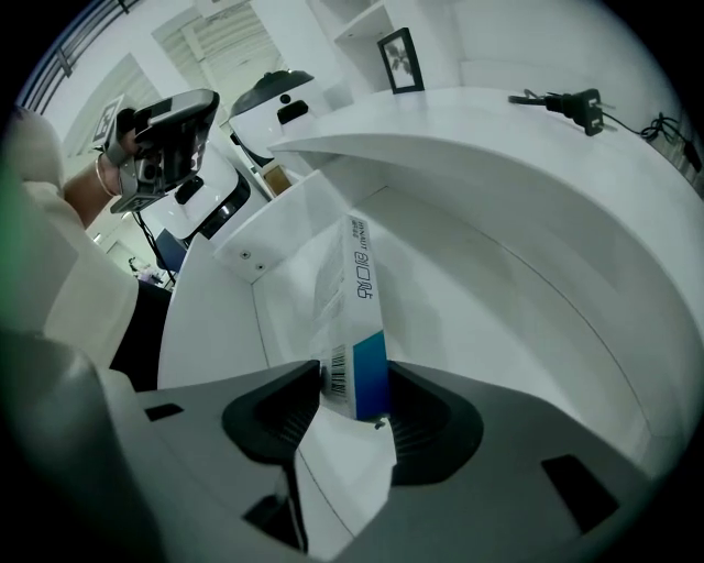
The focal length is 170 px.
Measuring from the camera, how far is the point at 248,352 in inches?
5.97

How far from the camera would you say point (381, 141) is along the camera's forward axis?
6.4 centimetres

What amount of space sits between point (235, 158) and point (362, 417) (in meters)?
1.50

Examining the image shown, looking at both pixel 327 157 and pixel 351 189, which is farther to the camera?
pixel 351 189

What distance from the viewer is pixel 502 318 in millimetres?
108

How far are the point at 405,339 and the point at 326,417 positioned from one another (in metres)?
0.10

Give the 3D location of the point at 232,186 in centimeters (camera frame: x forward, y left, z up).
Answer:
(73.0, 65.6, 52.4)

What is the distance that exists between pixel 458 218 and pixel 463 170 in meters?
0.16

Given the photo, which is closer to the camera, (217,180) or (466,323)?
(466,323)

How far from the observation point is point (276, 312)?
0.20 m

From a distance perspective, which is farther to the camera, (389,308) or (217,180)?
(217,180)

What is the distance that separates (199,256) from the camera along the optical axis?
166 millimetres

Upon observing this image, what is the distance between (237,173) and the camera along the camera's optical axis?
2.498ft

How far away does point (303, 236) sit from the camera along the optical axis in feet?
0.80

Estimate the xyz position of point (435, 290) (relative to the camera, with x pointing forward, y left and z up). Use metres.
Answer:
(0.143, -0.077, -0.009)

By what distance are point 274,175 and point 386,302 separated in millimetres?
680

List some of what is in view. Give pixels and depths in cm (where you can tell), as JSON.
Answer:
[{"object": "barcode", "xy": [339, 374], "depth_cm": 8.4}, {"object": "plug", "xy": [560, 105]}, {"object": "drawer", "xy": [246, 264], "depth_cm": 22.6}]

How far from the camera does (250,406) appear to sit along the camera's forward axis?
4.2cm
